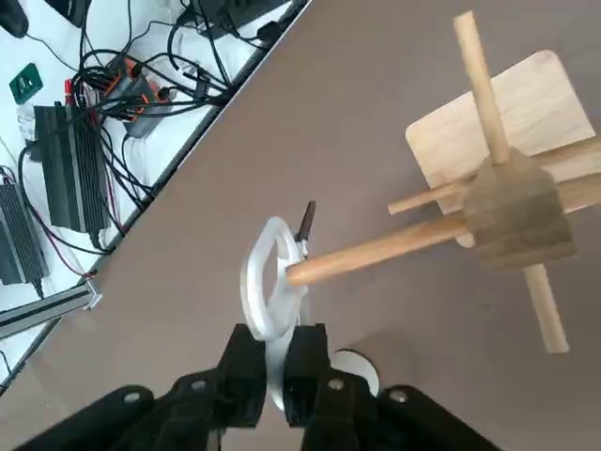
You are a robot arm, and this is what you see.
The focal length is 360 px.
How far into the scene is the point at [470, 374], counting from the camera, in centimetres? A rough figure will do. Answer: 47
How far into the scene is the point at [195, 262], counting from the camera, in centimetres? A rough figure will do. Answer: 66
How far into the scene is the point at [346, 217], counting from the camera, in centimetres? A rough figure will do. Answer: 50
How far into the scene is the point at [338, 177], counting from the camera, in centimetres? A rough figure will do. Answer: 49
